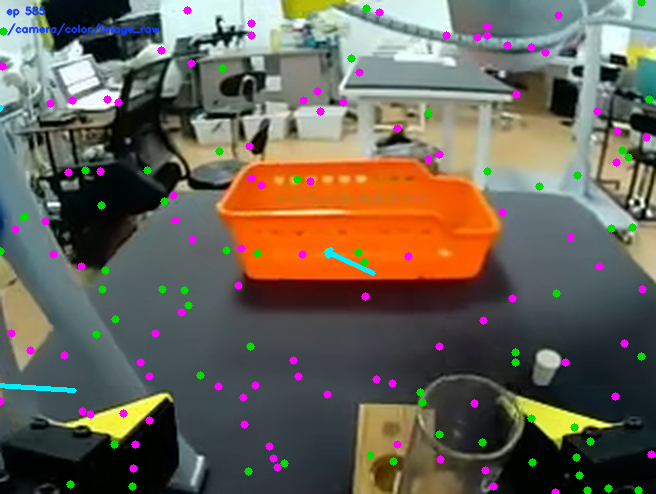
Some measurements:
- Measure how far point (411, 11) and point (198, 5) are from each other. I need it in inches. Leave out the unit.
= 99.1
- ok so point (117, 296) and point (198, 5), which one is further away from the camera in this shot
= point (198, 5)
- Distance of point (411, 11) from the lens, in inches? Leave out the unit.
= 176.6
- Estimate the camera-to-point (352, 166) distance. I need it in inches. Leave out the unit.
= 21.7
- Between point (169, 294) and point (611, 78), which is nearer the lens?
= point (169, 294)
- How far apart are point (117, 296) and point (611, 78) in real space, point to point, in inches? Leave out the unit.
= 158.6
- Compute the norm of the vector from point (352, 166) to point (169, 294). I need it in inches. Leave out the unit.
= 10.7
